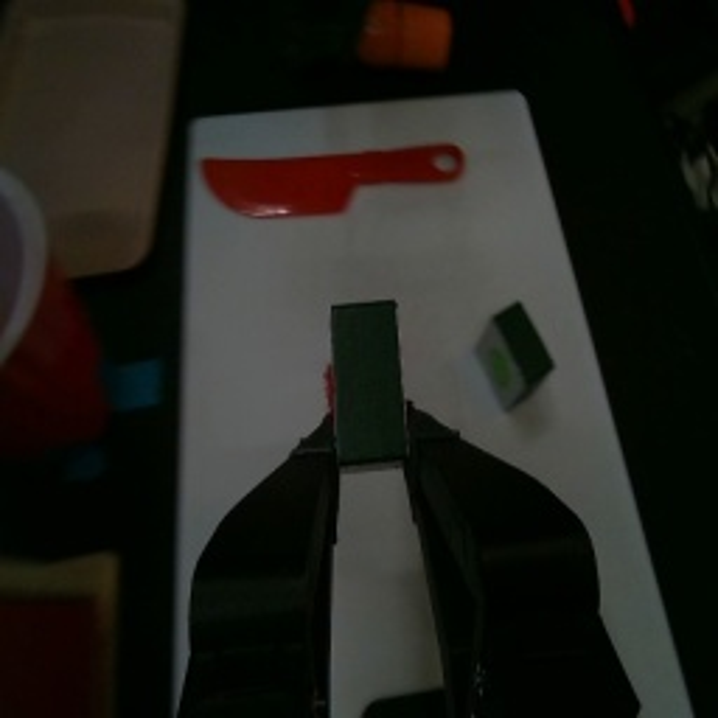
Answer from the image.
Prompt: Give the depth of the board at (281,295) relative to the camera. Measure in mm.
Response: 298mm.

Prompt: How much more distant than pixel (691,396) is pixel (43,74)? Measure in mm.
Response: 54mm.

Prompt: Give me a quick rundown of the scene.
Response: Dim view down a black two-finger gripper over a white board on a dark surface. A dark green block sits at the fingertips, with a red knife and another green-topped block on the board. Around the edges are a beige tray-like item, something orange and a red object with a pale rim, all fairly blurry.

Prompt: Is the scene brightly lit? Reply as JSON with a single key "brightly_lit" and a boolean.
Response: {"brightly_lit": false}

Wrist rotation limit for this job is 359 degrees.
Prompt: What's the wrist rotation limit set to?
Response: The wrist rotation limit is 359 degrees.

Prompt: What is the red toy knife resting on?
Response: the white board

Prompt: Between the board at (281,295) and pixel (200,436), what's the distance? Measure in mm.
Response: 86mm.

